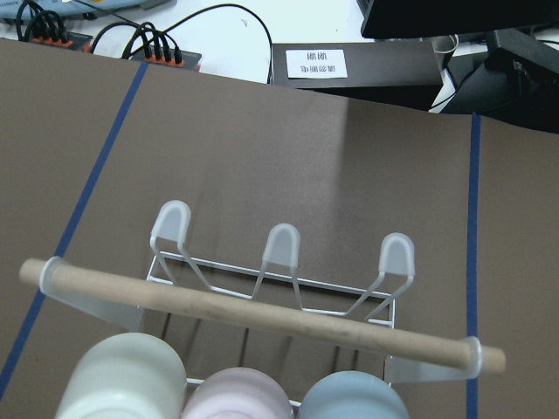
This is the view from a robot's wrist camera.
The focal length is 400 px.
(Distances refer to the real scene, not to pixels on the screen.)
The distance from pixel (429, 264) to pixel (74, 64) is 18.4 inches.
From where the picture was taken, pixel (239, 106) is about 18.6 inches away.
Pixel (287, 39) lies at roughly 25.9 inches from the camera.
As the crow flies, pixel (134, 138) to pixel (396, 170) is 11.5 inches.
